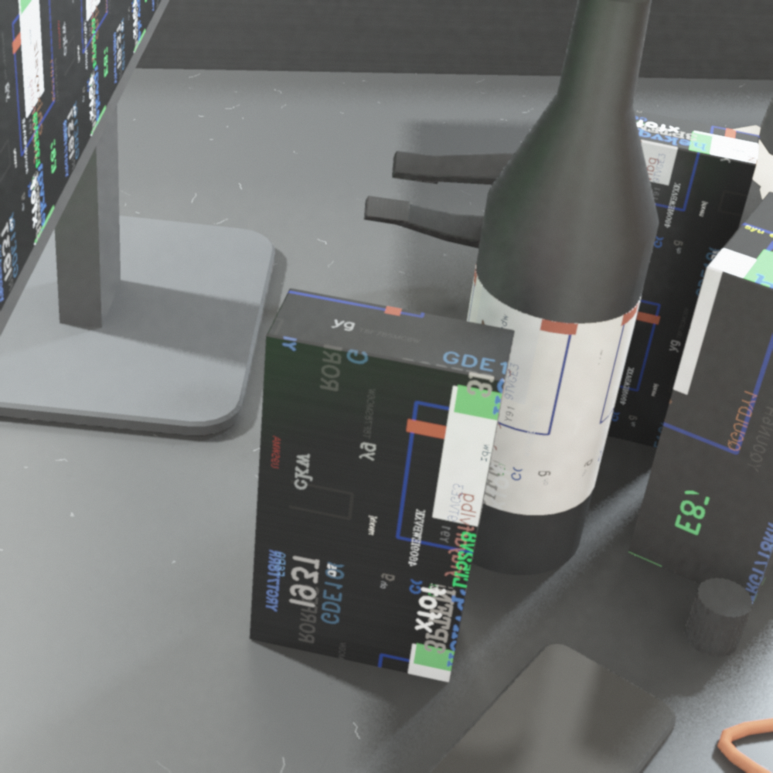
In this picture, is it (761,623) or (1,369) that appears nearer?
(761,623)

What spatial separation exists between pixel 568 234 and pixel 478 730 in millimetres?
214

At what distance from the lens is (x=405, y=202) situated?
84.0 cm

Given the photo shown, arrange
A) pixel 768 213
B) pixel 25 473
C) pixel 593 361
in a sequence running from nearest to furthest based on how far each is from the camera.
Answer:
1. pixel 593 361
2. pixel 768 213
3. pixel 25 473

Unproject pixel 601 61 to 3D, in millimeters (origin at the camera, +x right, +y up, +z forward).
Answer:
(86, 130, 530)

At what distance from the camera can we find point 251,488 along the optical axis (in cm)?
69.5

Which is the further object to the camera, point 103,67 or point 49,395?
point 49,395

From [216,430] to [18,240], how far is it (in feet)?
0.695

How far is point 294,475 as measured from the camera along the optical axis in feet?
1.798

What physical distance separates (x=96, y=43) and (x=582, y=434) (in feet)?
0.983

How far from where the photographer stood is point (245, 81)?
3.669 feet

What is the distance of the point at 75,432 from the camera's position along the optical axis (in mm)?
719

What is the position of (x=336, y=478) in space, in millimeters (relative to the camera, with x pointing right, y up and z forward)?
(-20, -38, 545)

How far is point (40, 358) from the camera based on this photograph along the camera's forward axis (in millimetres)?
754

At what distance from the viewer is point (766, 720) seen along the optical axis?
593mm

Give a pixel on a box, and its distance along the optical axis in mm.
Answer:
(372, 478), 541 mm

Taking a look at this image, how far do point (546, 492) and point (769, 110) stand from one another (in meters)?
0.357

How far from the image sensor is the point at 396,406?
518 mm
